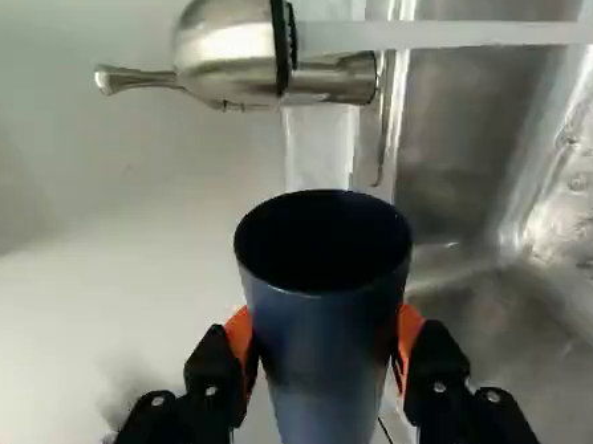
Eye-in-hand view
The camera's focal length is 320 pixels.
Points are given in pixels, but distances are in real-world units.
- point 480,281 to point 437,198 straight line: 5 in.
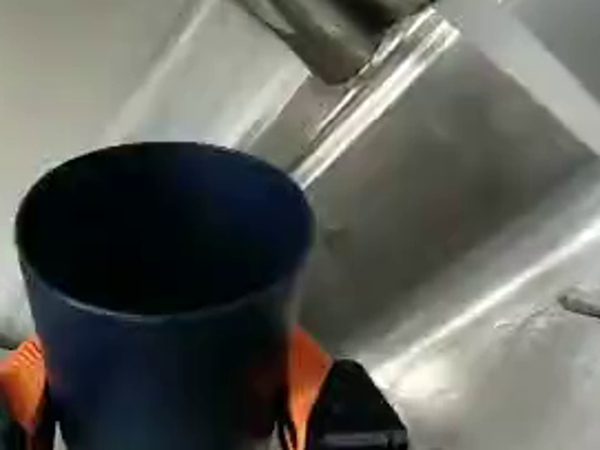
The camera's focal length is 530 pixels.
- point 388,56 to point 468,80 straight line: 2 in.
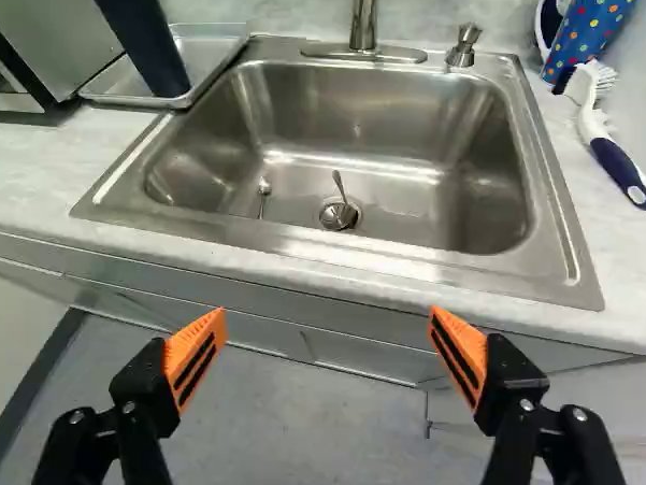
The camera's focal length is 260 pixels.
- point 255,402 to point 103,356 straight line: 27 in.
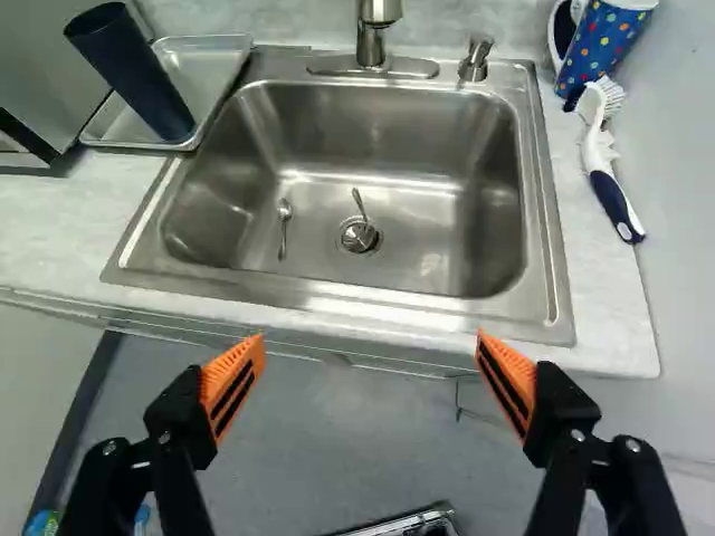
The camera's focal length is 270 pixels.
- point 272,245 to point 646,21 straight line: 29 in.
